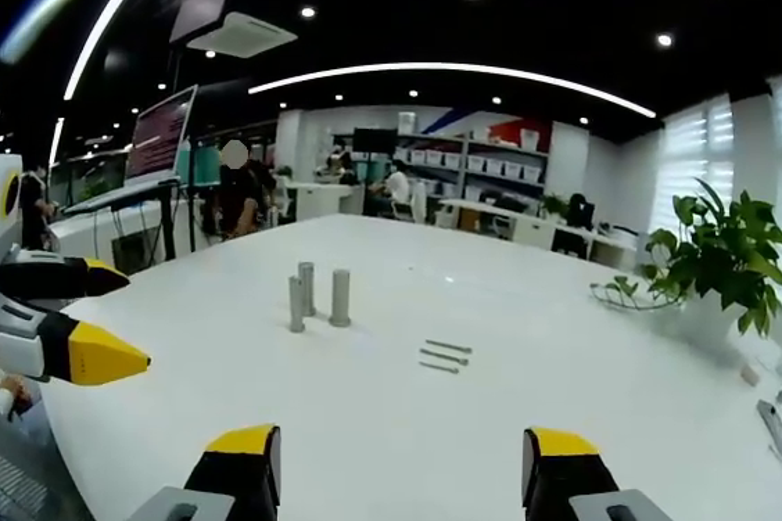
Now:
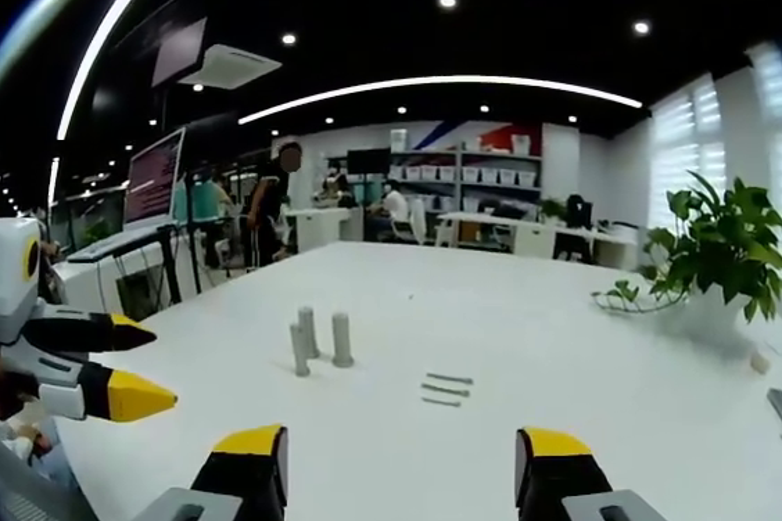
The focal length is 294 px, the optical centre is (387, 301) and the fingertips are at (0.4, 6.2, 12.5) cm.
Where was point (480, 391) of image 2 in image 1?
[477, 361]
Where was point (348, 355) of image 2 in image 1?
[346, 315]
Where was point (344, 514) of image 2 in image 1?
[337, 478]
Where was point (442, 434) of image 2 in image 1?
[440, 400]
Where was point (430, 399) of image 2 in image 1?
[428, 364]
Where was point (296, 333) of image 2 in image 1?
[294, 285]
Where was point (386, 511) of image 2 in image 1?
[381, 477]
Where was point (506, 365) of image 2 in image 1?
[505, 340]
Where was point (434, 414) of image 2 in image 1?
[432, 381]
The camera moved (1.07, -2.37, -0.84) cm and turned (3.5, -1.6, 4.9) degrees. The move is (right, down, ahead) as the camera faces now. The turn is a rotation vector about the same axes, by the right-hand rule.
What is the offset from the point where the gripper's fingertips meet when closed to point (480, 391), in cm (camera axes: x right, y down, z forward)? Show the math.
Match in image 1: (477, 361)
Lens distortion: too large to triangulate
Depth ≈ 29.7 cm
Right of the camera ≈ 10.1 cm
Down from the camera ≈ 9.8 cm
From the fingertips = (right, down, depth) - fingertips = (10.1, 9.8, 29.7) - (0.4, 6.2, 12.5) = (9.7, 3.6, 17.2) cm
Between the fingers? no
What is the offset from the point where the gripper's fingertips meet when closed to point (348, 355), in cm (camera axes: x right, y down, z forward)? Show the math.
Match in image 1: (346, 315)
Lens distortion: small
With the camera's turn undone = (346, 315) rotated by (-3.5, 1.6, -4.9) degrees = (356, 336)
Parallax in y = 336 - 355 = -19 px
Pixels from centre = 336 - 301 = 35 px
Depth = (focal length * move down - pixels from centre * move ahead) / parallax = (294 * (-2.37) - 35 * (-0.84)) / (-19) = (-696.78 - (-29.4)) / (-19) = -667.38 / (-19) = 35.1 cm
Right of the camera = (x - centre x) * depth / focal length = (348 - 387) * 35.1 / 294 = -4.7 cm
Down from the camera = (y - centre y) * depth / focal length = (355 - 301) * 35.1 / 294 = 6.4 cm
From the fingertips = (right, down, depth) - fingertips = (-4.7, 6.4, 35.1) - (0.4, 6.2, 12.5) = (-5.1, 0.2, 22.6) cm
Between the fingers? no
